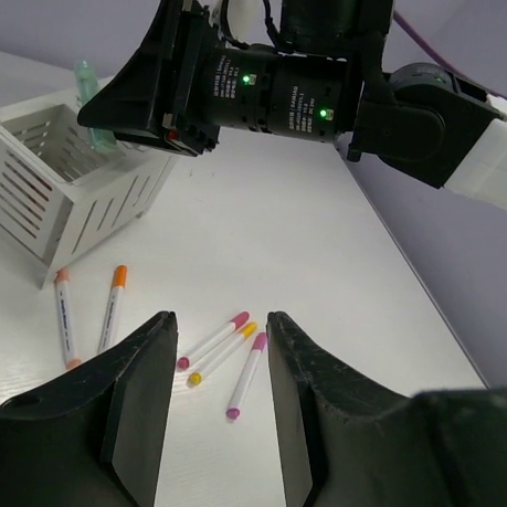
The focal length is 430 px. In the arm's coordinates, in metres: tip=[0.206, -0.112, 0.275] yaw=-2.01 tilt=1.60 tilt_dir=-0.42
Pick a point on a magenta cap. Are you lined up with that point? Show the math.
Magenta cap: at (242, 317)
Spot straight below the gripper: (50, 497)
Error right in the picture ≈ 0.168 m
Error up in the picture ≈ 0.220 m
Picture right, in the arm's axes = (cos(yaw), sin(yaw)) = (cos(-2.01), sin(-2.01)) = (-0.425, -0.905)
Picture up, in the arm's axes = (-sin(yaw), cos(yaw)) = (0.905, -0.425)
Move = error right * picture right + error up * picture up = 0.168 * (-0.425, -0.905) + 0.220 * (0.905, -0.425) = (0.128, -0.246) m
New position = tip + move = (0.206, -0.112) + (0.128, -0.246) = (0.334, -0.358) m
Length of the move = sqrt(0.128^2 + (-0.246)^2) = 0.277 m
Lined up (within 0.02 m)? 0.277 >= 0.02, so no
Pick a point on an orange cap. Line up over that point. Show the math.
Orange cap: at (119, 275)
Spot straight below the gripper: (50, 497)
Error right in the picture ≈ 0.014 m
Error up in the picture ≈ 0.223 m
Picture right, in the arm's axes = (cos(yaw), sin(yaw)) = (cos(-2.01), sin(-2.01)) = (-0.425, -0.905)
Picture up, in the arm's axes = (-sin(yaw), cos(yaw)) = (0.905, -0.425)
Move = error right * picture right + error up * picture up = 0.014 * (-0.425, -0.905) + 0.223 * (0.905, -0.425) = (0.196, -0.107) m
New position = tip + move = (0.206, -0.112) + (0.196, -0.107) = (0.402, -0.219) m
Length of the move = sqrt(0.196^2 + (-0.107)^2) = 0.223 m
Lined up before moving (within 0.02 m)? 0.223 >= 0.02, so no
